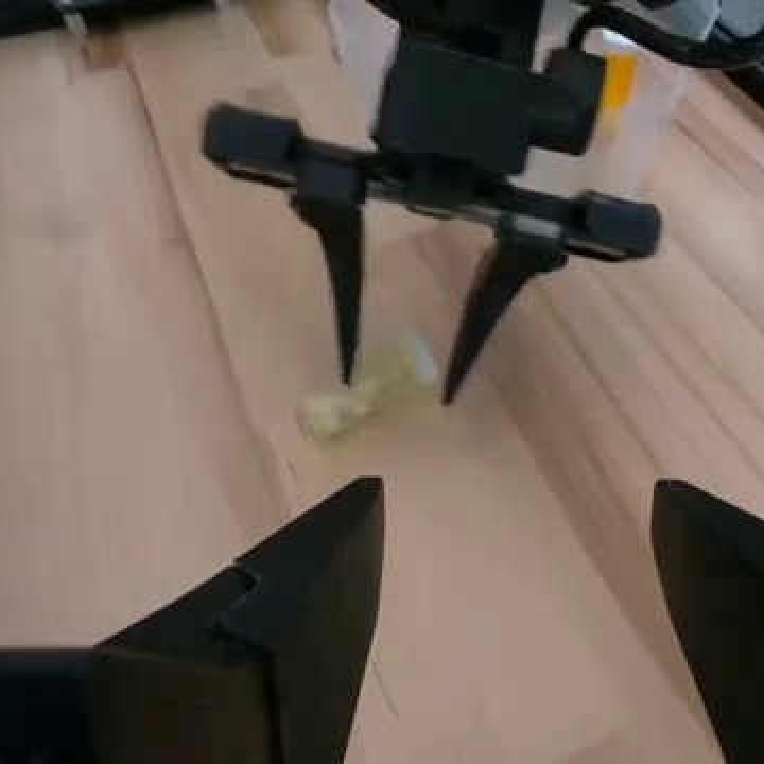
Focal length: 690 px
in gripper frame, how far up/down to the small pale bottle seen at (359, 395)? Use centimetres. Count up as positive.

-6.3

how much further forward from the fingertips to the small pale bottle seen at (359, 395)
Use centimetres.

21.1

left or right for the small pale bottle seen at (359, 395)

left

